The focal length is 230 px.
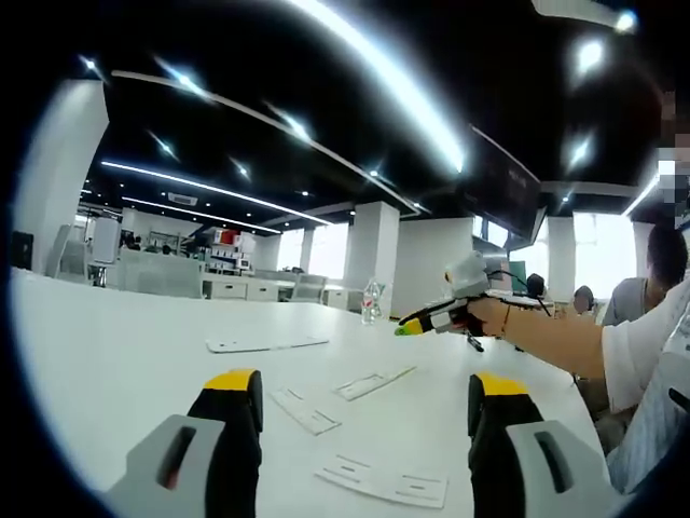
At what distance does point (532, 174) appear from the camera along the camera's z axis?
85.9 cm

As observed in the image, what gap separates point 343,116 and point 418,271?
384.0 cm

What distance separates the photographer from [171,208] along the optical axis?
14.473ft

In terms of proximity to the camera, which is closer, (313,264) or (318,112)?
(318,112)

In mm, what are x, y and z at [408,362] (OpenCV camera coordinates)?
(100, 203, 453)

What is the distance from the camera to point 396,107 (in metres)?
2.120

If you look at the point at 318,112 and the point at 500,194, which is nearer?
the point at 500,194

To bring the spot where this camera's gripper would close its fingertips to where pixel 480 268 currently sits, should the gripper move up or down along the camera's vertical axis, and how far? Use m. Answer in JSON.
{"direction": "up", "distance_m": 0.049}

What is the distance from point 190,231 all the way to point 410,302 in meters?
6.295

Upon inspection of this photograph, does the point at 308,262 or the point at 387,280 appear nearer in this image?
the point at 387,280

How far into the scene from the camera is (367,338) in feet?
2.117

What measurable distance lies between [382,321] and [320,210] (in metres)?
4.953

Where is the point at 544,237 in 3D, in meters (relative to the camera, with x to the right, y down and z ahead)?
(3.932, -0.624, 3.698)

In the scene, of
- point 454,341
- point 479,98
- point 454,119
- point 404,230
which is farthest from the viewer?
point 404,230

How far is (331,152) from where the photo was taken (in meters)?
2.777

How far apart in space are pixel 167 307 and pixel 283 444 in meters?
0.660

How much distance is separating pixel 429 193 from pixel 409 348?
163.43 inches

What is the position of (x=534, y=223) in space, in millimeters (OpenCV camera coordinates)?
(920, -230, 945)

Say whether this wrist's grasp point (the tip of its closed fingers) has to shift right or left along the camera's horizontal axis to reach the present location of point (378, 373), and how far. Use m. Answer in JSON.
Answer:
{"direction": "right", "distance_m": 0.034}

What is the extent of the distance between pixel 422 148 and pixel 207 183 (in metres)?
4.043

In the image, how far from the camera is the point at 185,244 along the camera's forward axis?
16.184 feet

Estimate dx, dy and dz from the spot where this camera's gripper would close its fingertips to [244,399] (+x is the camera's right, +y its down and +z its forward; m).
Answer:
(-0.045, 0.004, -0.052)

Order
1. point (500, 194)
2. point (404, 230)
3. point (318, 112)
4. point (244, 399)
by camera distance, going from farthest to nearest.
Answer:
point (404, 230), point (318, 112), point (500, 194), point (244, 399)

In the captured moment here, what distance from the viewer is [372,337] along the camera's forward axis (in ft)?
2.176

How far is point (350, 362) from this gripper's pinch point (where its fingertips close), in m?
0.337

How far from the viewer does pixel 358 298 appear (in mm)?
4067

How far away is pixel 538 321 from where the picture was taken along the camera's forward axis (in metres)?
0.296
